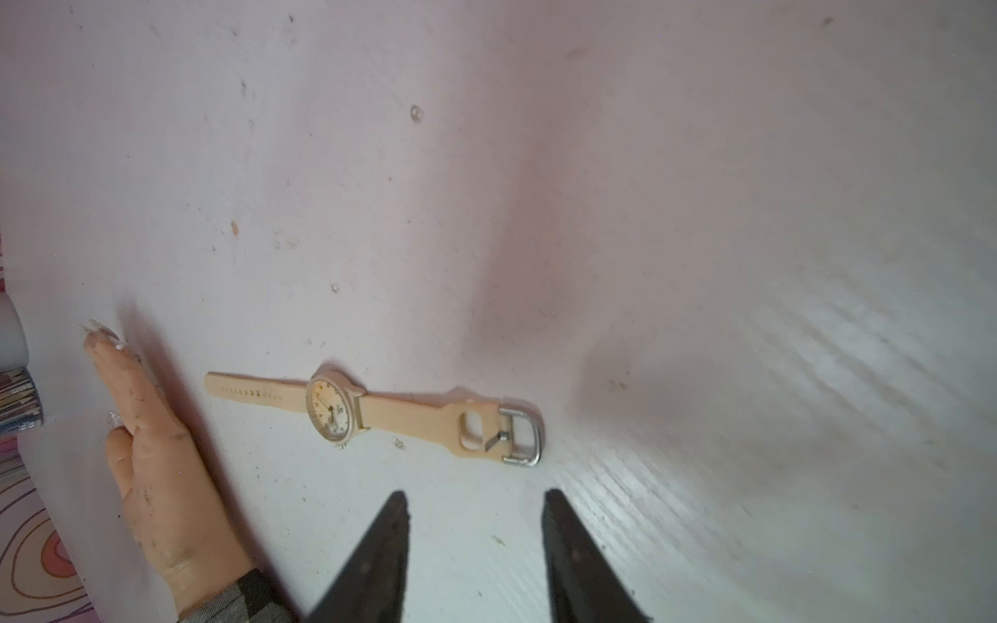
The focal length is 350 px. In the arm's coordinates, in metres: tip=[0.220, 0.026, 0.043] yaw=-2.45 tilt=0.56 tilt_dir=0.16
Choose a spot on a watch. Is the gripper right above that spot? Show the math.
Watch: pixel (344, 411)
Where the gripper would land: (533, 445)
Error right in the image ≈ -0.094 m
Error up in the image ≈ -0.008 m (measured in the arm's xy plane; from this camera angle, the point appears above the landing spot)
Image right, in the arm's axes = (cos(yaw), sin(yaw)) = (cos(-2.45), sin(-2.45)) = (-0.770, -0.638)
Image up, in the arm's axes = (-sin(yaw), cos(yaw)) = (0.638, -0.770)
Move = error right * image right + error up * image up = -0.094 * (-0.770, -0.638) + (-0.008) * (0.638, -0.770) = (0.067, 0.066) m
Target = tip + move = (0.220, 0.026) + (0.067, 0.066) = (0.287, 0.092) m
Length of the move = sqrt(0.067^2 + 0.066^2) = 0.094 m
Lined up (within 0.02 m)? 0.094 >= 0.02, so no
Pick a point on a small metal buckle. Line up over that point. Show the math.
Small metal buckle: pixel (527, 461)
Where the gripper would land: (533, 445)
Error right in the image ≈ -0.002 m
Error up in the image ≈ -0.006 m
Image right, in the arm's axes = (cos(yaw), sin(yaw)) = (cos(-2.45), sin(-2.45)) = (-0.770, -0.638)
Image up, in the arm's axes = (-sin(yaw), cos(yaw)) = (0.638, -0.770)
Move = error right * image right + error up * image up = -0.002 * (-0.770, -0.638) + (-0.006) * (0.638, -0.770) = (-0.002, 0.006) m
Target = tip + move = (0.220, 0.026) + (-0.002, 0.006) = (0.218, 0.032) m
Length of the move = sqrt((-0.002)^2 + 0.006^2) = 0.006 m
Lined up already (within 0.02 m)? 0.006 < 0.02, so yes
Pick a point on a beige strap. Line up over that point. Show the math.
Beige strap: pixel (406, 418)
Where the gripper would land: (533, 445)
Error right in the image ≈ -0.058 m
Error up in the image ≈ -0.004 m
Image right, in the arm's axes = (cos(yaw), sin(yaw)) = (cos(-2.45), sin(-2.45)) = (-0.770, -0.638)
Image up, in the arm's axes = (-sin(yaw), cos(yaw)) = (0.638, -0.770)
Move = error right * image right + error up * image up = -0.058 * (-0.770, -0.638) + (-0.004) * (0.638, -0.770) = (0.042, 0.040) m
Target = tip + move = (0.220, 0.026) + (0.042, 0.040) = (0.262, 0.066) m
Length of the move = sqrt(0.042^2 + 0.040^2) = 0.058 m
Lined up already (within 0.02 m)? 0.058 >= 0.02, so no
